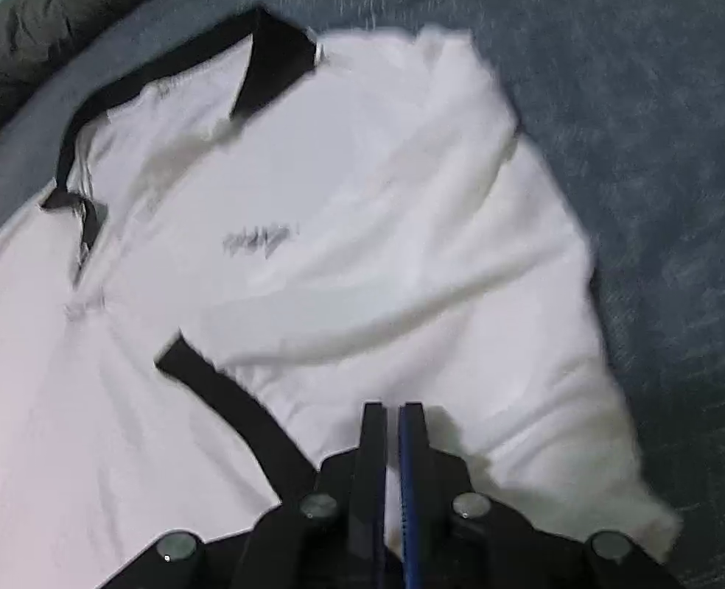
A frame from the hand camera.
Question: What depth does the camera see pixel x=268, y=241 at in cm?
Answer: 18.1

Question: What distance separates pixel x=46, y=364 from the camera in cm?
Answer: 21.4

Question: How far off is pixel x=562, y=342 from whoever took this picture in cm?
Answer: 11.3

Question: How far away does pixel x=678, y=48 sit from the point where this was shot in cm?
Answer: 14.9

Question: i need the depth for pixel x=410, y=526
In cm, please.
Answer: 7.6

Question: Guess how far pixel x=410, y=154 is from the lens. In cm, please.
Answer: 16.2

